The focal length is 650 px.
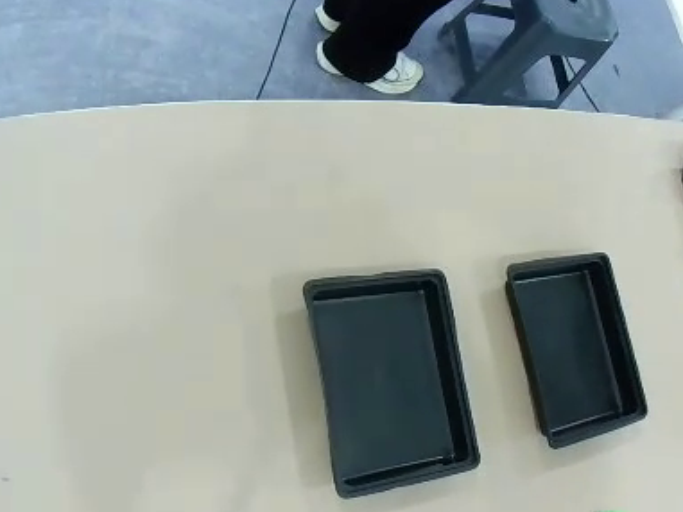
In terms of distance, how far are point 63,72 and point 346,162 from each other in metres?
1.165

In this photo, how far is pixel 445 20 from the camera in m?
1.907

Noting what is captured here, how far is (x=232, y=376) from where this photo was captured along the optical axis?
549 mm

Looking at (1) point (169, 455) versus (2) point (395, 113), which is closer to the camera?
(1) point (169, 455)

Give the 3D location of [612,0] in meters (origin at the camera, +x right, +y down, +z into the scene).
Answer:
(1.015, -1.024, 2.231)

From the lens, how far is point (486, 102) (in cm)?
176.2

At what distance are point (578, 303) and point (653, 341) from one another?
0.117 m

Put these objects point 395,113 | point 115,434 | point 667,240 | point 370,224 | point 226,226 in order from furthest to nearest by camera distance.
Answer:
point 667,240 → point 395,113 → point 370,224 → point 226,226 → point 115,434

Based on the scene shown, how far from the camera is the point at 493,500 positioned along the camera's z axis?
0.583m

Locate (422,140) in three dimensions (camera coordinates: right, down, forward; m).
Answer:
(0.083, -0.123, 0.671)

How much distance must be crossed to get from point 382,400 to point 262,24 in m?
1.378

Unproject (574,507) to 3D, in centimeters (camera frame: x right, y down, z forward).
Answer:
(24.0, 26.0, 60.4)

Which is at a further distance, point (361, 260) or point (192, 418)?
point (361, 260)

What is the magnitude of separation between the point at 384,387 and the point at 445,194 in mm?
212

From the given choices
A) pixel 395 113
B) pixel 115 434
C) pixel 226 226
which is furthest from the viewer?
pixel 395 113

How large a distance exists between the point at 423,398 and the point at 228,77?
124.8 centimetres

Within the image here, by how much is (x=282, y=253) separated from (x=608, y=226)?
389mm

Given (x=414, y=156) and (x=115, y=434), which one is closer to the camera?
(x=115, y=434)

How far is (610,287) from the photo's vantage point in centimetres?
66.2

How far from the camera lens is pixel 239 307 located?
568 millimetres

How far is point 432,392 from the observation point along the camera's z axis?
594mm

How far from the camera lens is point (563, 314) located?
0.664 meters

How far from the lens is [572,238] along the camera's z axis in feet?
2.275
